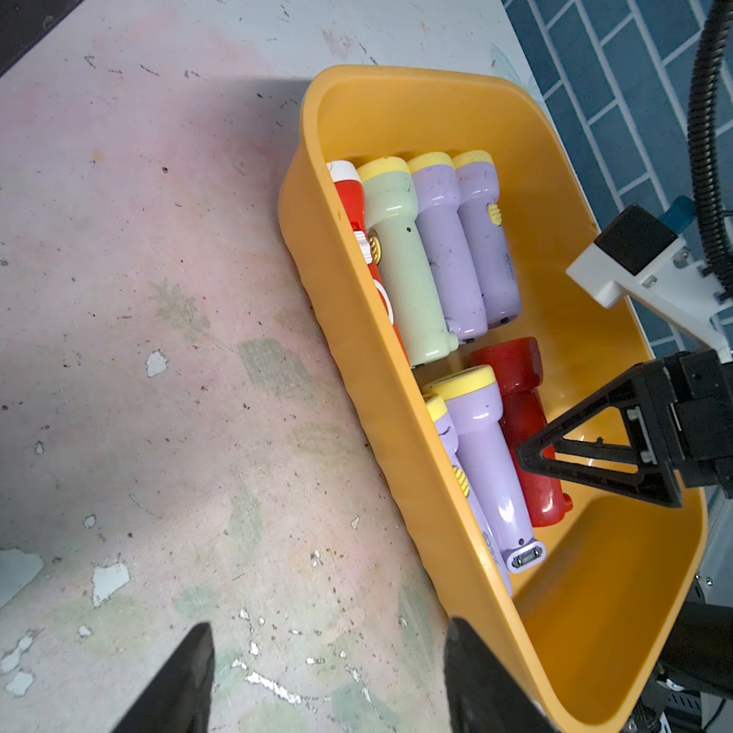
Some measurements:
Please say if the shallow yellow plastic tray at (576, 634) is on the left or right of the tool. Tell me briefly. Should be right.
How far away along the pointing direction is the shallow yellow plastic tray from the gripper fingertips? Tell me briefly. The shallow yellow plastic tray: 10.7 centimetres.
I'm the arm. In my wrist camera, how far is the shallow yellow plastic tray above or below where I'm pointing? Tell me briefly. The shallow yellow plastic tray is 16.2 centimetres down.
